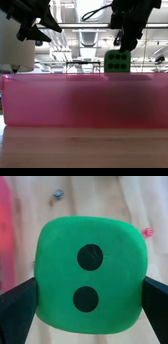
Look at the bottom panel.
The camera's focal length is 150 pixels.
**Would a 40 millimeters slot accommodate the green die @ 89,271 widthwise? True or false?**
False

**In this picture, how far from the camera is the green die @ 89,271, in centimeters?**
9.8 centimeters

